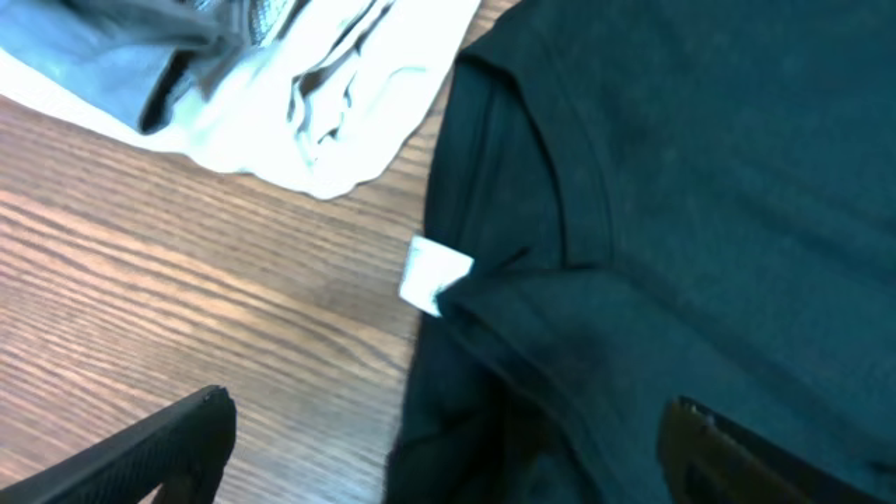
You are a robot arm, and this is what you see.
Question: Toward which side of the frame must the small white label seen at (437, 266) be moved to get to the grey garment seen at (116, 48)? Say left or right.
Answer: left

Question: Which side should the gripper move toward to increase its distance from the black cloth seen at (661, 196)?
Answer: left

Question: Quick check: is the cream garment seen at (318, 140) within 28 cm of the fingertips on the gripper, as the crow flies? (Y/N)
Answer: Y

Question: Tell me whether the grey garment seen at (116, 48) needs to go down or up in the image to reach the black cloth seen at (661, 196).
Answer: down

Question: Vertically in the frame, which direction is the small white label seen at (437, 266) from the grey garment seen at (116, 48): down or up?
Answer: down

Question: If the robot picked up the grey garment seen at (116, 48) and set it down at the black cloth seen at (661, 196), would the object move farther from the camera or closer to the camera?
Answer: farther

